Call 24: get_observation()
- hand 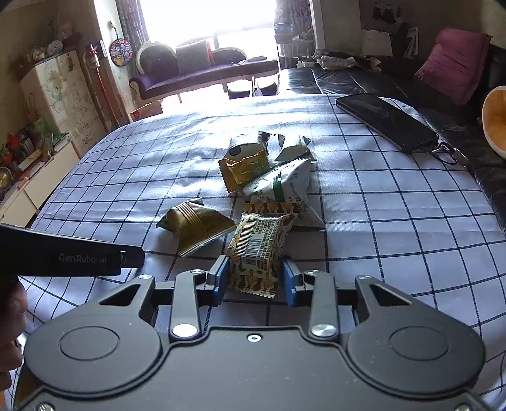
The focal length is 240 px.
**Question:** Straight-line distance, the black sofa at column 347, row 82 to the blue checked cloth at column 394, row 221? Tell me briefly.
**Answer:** That's roughly 133.5 centimetres.

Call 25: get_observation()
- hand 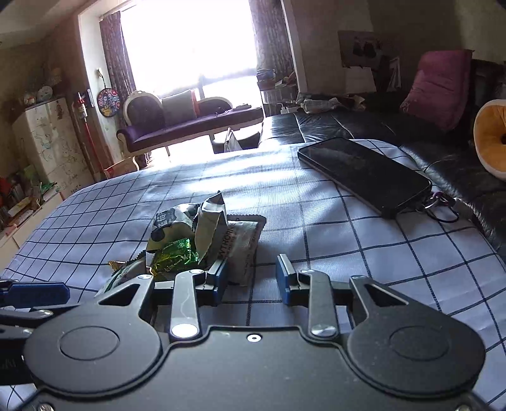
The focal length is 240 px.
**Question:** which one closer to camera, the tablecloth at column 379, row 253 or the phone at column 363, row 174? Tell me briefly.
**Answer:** That would be the tablecloth.

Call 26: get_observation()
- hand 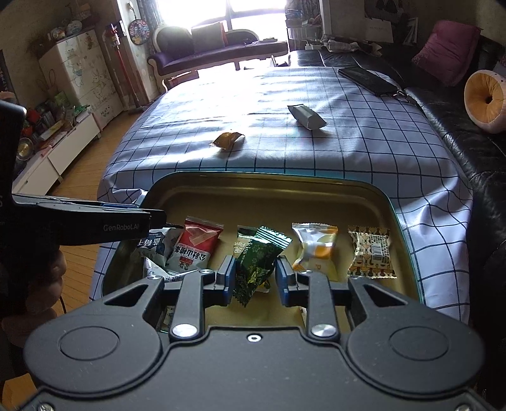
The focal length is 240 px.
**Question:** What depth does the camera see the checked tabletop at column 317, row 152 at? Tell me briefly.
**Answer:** About 29.6 centimetres from the camera.

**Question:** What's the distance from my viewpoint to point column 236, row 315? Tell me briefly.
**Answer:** 19.3 centimetres or so.

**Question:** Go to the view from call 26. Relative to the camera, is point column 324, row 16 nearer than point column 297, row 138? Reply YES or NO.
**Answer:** NO.

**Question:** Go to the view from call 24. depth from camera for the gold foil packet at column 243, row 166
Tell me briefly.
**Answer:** 20.6 centimetres from the camera.

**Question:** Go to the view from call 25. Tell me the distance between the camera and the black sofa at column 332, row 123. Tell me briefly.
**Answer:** It's roughly 128.4 centimetres from the lens.

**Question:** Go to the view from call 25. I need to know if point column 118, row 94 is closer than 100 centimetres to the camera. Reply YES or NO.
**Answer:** NO.

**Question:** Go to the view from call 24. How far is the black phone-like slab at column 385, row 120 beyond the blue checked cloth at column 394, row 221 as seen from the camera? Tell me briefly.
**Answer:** Close to 9.6 centimetres.

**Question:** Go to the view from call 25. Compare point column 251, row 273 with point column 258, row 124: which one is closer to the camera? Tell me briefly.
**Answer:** Point column 251, row 273 is nearer.

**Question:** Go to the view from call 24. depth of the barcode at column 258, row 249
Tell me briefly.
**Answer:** Its depth is about 12.7 centimetres.

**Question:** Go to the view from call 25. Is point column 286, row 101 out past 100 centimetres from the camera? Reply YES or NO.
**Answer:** YES.

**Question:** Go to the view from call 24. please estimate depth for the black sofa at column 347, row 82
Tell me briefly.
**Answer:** 118.9 centimetres or so.

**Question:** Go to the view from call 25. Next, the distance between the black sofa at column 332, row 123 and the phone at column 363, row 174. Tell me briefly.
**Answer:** 120.6 centimetres or so.

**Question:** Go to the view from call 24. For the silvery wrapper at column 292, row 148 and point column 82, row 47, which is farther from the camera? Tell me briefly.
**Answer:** Point column 82, row 47 is farther.

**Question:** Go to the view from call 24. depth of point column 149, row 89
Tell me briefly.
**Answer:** About 211.8 centimetres from the camera.

